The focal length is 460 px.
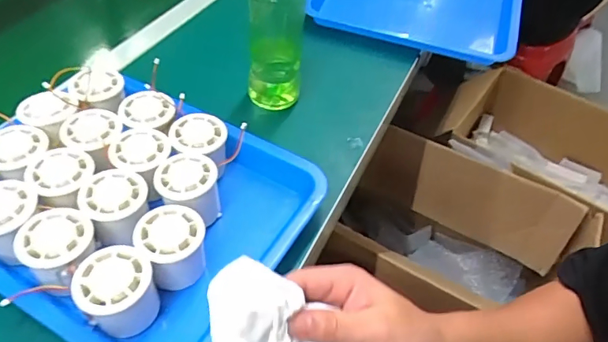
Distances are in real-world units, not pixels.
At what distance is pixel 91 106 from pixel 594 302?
0.516m

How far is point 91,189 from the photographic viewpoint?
1.348 ft

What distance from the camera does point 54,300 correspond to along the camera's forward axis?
1.187 feet

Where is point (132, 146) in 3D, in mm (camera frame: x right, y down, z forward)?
(-168, -24, 448)

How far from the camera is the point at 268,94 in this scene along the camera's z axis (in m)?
0.584

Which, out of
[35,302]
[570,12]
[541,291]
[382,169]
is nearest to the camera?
[35,302]

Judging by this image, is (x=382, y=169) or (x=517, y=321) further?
(x=382, y=169)

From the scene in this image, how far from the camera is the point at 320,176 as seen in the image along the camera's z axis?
48.0 centimetres

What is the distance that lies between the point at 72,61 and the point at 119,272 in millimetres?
1020

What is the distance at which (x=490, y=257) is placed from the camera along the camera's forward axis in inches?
45.31

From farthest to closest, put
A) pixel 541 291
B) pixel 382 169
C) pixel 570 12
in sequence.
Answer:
pixel 570 12 → pixel 382 169 → pixel 541 291

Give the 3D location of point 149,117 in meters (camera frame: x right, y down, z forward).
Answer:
(-0.160, -0.055, 0.475)

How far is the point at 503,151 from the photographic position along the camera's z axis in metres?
1.346

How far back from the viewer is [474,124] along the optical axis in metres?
1.342

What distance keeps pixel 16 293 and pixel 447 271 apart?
1003 millimetres

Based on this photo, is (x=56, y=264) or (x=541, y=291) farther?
(x=541, y=291)

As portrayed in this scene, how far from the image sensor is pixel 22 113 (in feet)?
1.540

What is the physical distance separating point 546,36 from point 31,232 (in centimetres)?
142.7

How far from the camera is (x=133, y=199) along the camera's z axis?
1.336 ft

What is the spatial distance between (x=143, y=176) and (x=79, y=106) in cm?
12.6

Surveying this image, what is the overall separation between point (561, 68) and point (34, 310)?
5.581 feet

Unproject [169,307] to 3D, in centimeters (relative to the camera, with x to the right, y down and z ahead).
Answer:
(-11.7, 11.9, 40.0)

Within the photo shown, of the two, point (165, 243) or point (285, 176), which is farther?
point (285, 176)
